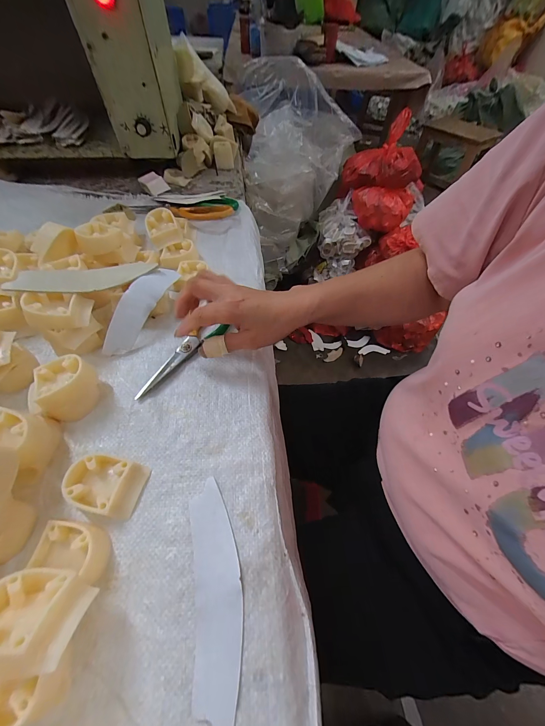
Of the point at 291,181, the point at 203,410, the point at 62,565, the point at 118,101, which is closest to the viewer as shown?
the point at 62,565

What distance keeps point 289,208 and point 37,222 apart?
2.560 feet

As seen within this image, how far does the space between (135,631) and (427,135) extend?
2301 millimetres

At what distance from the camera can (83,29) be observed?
1.363ft

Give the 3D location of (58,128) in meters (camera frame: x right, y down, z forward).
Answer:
(-0.396, -0.434, 0.530)

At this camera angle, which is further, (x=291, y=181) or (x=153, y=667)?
(x=291, y=181)

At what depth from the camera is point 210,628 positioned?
20.6 centimetres

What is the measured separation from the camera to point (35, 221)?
508mm

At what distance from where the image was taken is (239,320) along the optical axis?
28.5 cm

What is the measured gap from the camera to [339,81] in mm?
1167

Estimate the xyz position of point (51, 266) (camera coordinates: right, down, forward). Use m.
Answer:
(-0.270, -0.118, 0.350)

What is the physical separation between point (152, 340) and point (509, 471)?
359 millimetres

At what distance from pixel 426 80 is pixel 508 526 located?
1.793 meters

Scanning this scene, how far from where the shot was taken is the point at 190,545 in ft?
0.776

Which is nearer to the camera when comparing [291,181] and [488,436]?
[488,436]

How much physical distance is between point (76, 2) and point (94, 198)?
0.796ft

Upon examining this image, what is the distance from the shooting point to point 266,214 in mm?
1007

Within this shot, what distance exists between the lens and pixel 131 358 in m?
0.341

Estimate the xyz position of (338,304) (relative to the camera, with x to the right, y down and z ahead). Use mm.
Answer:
(71, -64, 311)

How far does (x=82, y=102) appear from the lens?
60.7 centimetres

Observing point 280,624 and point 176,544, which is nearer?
point 280,624

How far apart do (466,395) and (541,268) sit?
0.092 m

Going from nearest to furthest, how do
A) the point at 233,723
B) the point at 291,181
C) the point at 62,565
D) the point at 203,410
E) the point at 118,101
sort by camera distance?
the point at 233,723 < the point at 62,565 < the point at 203,410 < the point at 118,101 < the point at 291,181
